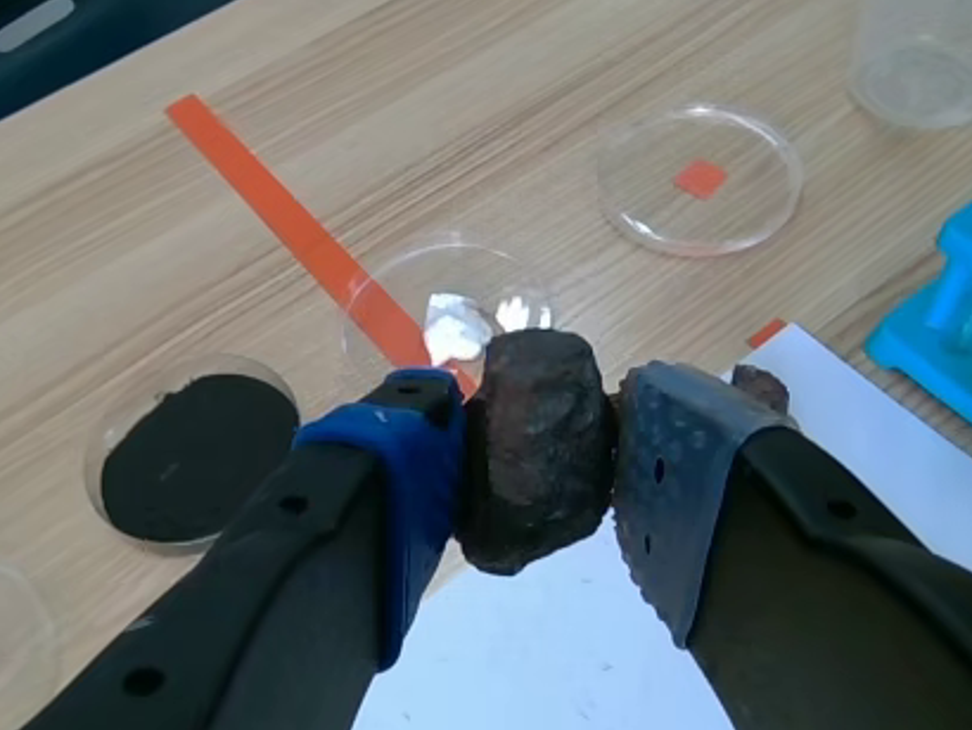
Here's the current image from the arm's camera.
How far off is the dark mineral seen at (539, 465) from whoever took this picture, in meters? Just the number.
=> 0.126
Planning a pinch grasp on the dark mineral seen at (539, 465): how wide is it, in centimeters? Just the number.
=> 2.0
